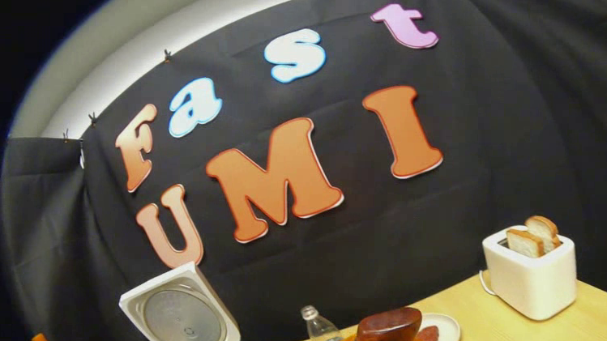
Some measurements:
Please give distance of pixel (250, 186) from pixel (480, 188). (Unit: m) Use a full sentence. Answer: In the real scene, pixel (250, 186) and pixel (480, 188) are separated by 0.703 m, point to point.
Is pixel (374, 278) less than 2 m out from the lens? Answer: Yes
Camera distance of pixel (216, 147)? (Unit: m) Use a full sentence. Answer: The z-distance from the camera to pixel (216, 147) is 0.810 m.
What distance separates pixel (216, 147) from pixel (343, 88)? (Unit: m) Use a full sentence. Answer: Pixel (216, 147) and pixel (343, 88) sit about 0.437 m from each other.
